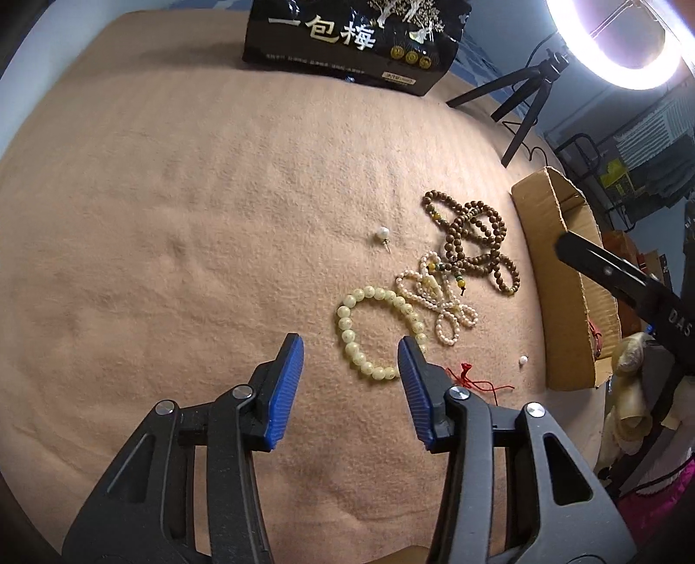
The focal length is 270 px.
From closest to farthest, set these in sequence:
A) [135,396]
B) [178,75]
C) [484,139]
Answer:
1. [135,396]
2. [178,75]
3. [484,139]

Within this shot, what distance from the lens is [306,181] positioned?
0.18m

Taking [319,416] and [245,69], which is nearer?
[319,416]

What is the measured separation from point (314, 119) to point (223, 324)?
0.18 meters

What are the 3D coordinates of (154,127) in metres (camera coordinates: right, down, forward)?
(-0.153, -0.116, 0.146)

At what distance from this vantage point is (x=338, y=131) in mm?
207

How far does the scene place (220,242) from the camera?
146 mm

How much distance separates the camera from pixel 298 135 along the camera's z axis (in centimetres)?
19.1

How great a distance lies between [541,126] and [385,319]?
2.28 meters

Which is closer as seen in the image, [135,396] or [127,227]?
[135,396]

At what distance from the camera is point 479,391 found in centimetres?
18.0

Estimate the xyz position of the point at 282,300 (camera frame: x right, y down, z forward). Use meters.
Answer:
(-0.037, 0.015, 0.150)

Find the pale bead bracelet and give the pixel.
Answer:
(376, 330)

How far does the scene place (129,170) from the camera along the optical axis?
13.2cm

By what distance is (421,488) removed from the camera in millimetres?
141

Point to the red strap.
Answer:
(597, 337)

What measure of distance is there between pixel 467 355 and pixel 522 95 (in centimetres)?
40.3

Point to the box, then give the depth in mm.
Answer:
[560, 277], 213 mm

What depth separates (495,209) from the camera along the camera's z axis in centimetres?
25.8

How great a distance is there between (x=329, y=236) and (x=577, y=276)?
23.8cm
